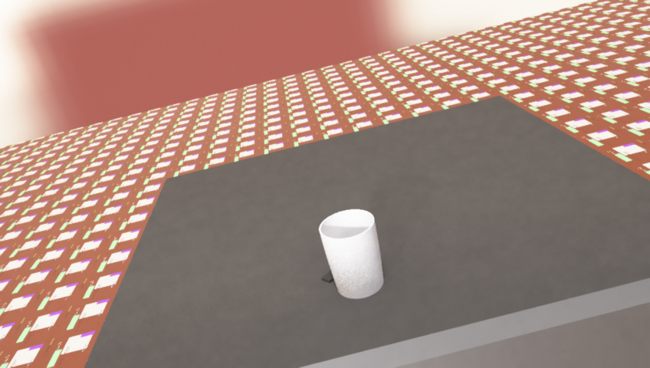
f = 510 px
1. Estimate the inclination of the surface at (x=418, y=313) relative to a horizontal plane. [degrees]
approximately 0 deg
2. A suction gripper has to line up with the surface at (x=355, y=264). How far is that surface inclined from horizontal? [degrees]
approximately 88 deg
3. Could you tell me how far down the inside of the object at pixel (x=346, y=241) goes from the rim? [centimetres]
approximately 11.4 centimeters
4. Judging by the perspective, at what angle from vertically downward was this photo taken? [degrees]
approximately 65 deg
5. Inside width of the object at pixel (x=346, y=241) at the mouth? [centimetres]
approximately 8.6 centimeters
